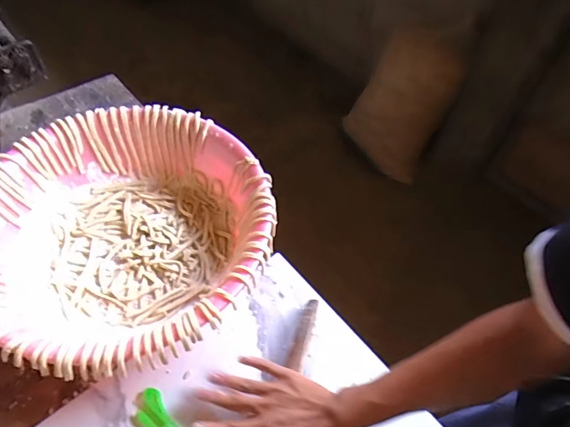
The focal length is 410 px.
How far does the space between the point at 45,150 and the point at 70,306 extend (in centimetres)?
25.1

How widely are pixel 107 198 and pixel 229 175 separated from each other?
8.80 inches

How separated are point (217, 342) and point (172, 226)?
212 millimetres

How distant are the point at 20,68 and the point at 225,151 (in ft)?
0.99

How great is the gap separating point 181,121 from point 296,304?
0.36 metres

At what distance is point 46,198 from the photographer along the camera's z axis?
2.170 ft

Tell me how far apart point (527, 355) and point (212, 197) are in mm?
520

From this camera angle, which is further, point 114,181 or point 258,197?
point 114,181

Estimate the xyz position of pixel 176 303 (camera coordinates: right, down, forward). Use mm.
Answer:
(-162, 135, 612)

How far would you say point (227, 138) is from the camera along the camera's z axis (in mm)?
678

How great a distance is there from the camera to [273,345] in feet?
1.92

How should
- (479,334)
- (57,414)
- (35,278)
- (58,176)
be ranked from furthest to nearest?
(58,176) > (35,278) > (57,414) > (479,334)

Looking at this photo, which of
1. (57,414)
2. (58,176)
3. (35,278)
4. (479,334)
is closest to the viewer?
(479,334)

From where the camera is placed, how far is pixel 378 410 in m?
0.45

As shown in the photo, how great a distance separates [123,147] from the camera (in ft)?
2.34

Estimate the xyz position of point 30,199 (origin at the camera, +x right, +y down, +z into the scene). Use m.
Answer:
(-0.393, -0.021, 0.639)

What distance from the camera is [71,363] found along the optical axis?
1.501 feet

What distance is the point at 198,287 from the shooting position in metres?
0.63

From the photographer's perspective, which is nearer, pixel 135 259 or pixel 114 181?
pixel 135 259

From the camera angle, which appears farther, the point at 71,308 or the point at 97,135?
the point at 97,135

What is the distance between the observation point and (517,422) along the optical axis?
19.83 inches

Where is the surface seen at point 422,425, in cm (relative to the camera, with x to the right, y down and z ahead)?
(18.6, 28.6, 54.3)

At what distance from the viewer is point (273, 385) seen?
502mm
